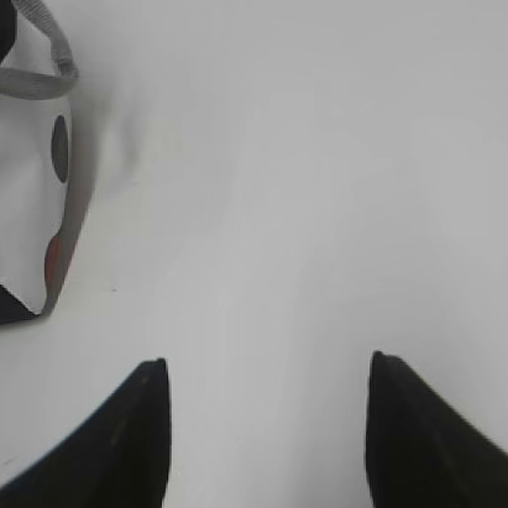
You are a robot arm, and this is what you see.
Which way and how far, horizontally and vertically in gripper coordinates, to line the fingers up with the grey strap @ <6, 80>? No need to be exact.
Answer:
Left: 14 cm and up: 3 cm.
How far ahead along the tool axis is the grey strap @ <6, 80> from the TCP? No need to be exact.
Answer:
26 cm.
